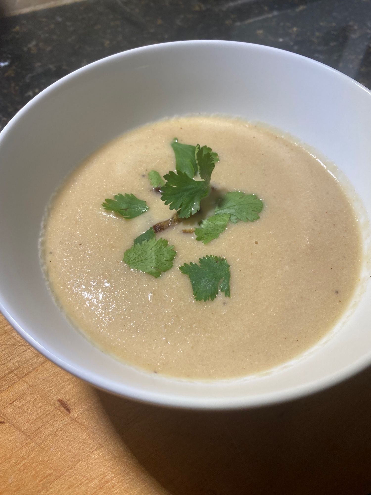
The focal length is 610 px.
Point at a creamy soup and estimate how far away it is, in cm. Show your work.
Position in the image: (257, 252)
Edge pixels: (44, 255), (358, 255)
Span in the image = 358 − 44 = 314 px
Real span ≈ 12.9 cm
Depth = focal length × real span ÷ span in the image = 610 × 12.9 ÷ 314 = 25.1 cm
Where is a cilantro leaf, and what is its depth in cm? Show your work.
Position in the image: (150, 256)
Edge pixels: (123, 258), (175, 255)
Span in the image = √((175 − 123)² + (258 − 255)²) = 52 px
Real span ≈ 2.1 cm
Depth = focal length × real span ÷ span in the image = 610 × 2.1 ÷ 52 = 24.6 cm
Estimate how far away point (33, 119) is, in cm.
24.7
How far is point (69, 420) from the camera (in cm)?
21.7
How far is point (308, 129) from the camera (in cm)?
28.5
